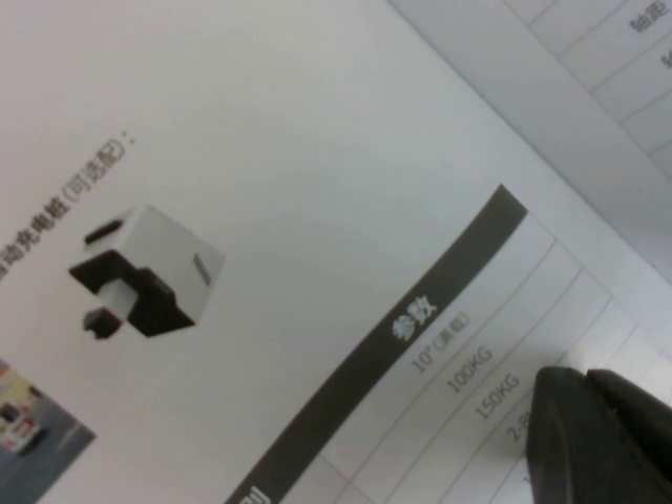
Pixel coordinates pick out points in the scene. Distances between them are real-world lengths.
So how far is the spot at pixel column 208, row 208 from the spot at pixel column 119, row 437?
0.040 metres or so.
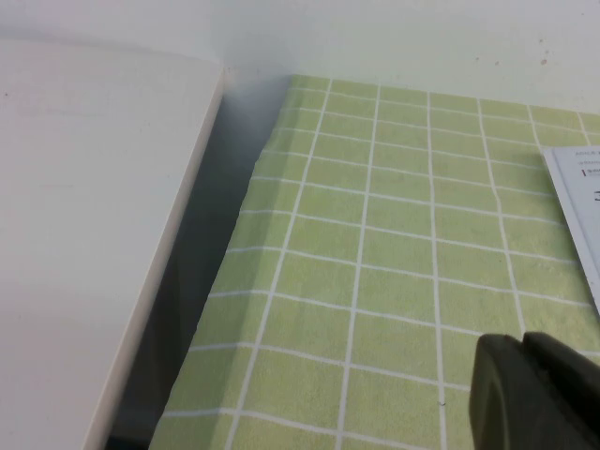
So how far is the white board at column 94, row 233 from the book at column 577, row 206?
0.335 metres or so.
